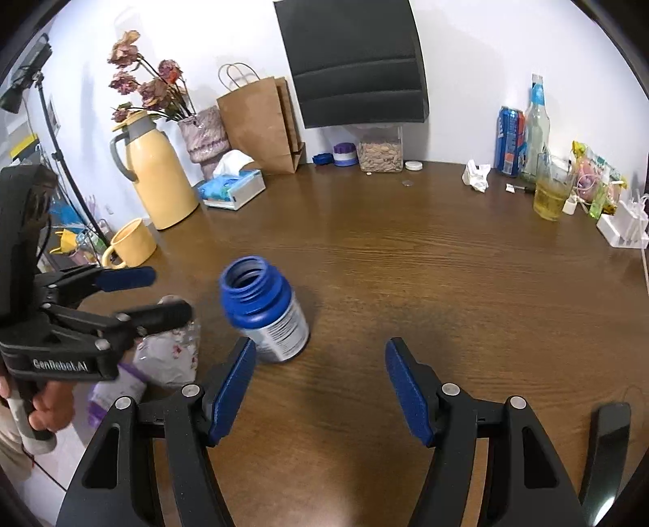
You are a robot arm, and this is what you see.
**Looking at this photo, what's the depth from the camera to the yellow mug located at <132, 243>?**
16.4 inches

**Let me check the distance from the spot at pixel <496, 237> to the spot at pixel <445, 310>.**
6.6 inches

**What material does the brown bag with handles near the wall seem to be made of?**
Paper

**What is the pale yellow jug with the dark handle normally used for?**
Holding and pouring drinks

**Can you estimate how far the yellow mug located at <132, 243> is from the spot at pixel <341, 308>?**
18.0 inches

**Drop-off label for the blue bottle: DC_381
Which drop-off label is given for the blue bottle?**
DC_381

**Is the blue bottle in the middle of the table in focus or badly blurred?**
In focus

